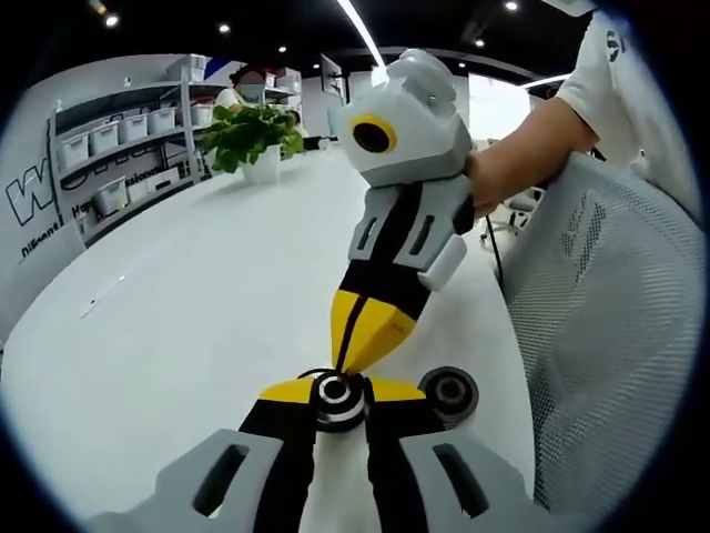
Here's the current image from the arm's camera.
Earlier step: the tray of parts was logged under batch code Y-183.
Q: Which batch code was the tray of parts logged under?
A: Y-183
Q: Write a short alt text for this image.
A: Two yellow-tipped grippers at a small ring-shaped part on a white table.
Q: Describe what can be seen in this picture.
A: Two grey, black and yellow grippers meet over a small round metal part on a white table, with a second round part beside it and a potted plant, shelves of bins and people in the background.
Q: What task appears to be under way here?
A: Two grippers seem to be handling a small round part together on the table.
Q: Estimate the camera's range to the wheel at [337, 399].
A: 11.4 centimetres.
Q: depth from camera for point [330, 275]
A: 26.2 centimetres.
Q: Estimate how far from the lens point [376, 211] is.
A: 16.2 centimetres.
